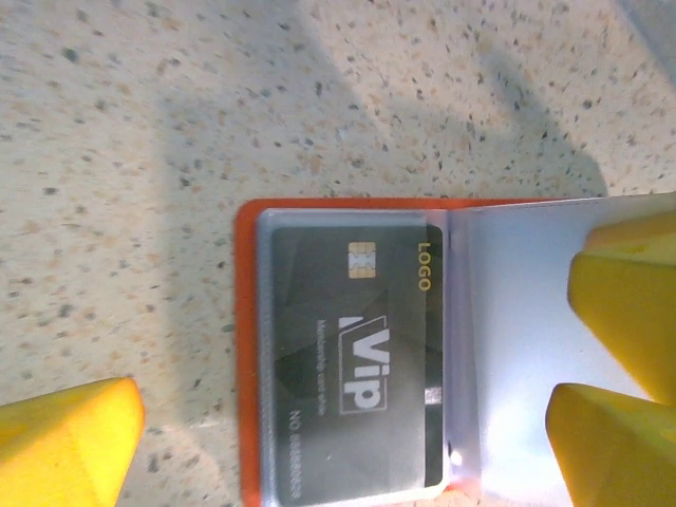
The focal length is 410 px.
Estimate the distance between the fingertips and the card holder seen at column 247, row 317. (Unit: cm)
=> 4.8 centimeters
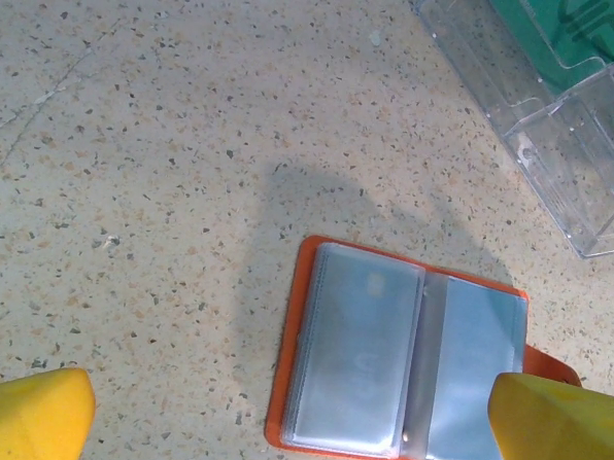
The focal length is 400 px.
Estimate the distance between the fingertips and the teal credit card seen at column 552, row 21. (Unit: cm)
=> 26.8 centimeters
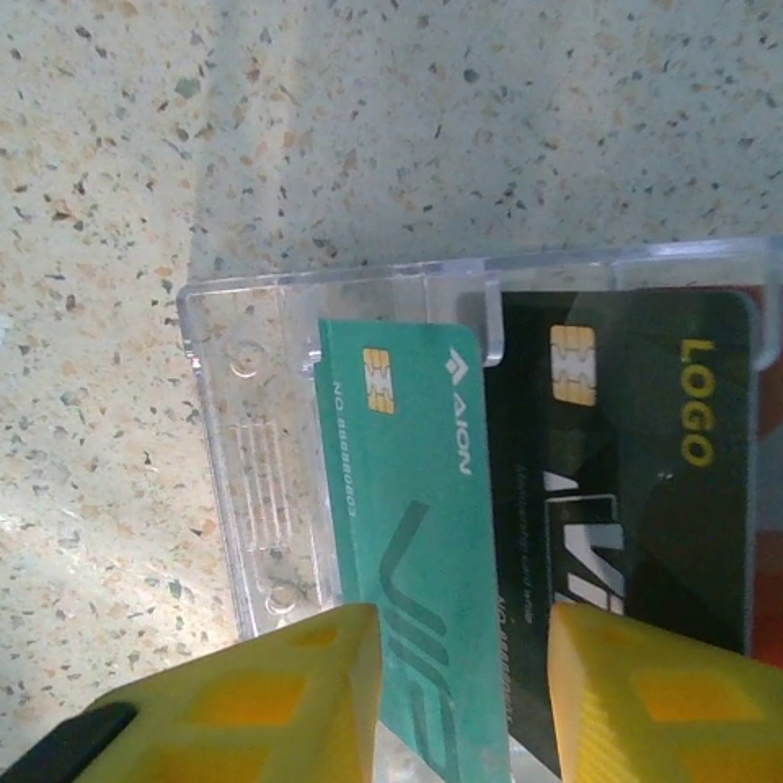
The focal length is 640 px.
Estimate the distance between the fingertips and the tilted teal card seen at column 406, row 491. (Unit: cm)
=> 2.6 centimeters
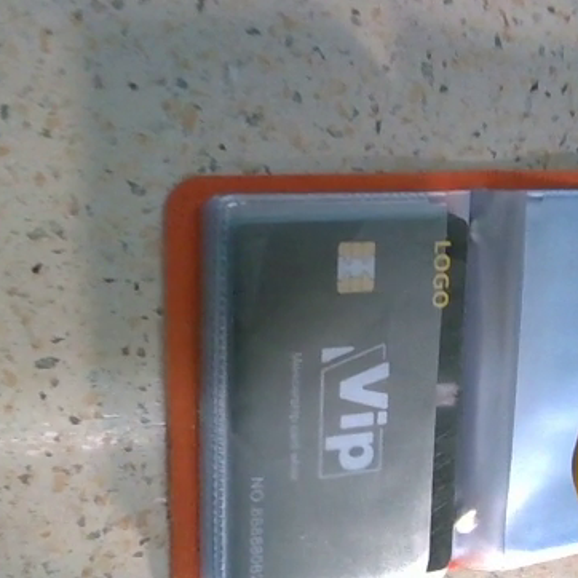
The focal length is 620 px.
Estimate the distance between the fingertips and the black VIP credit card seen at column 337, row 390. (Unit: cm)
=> 4.6 centimeters
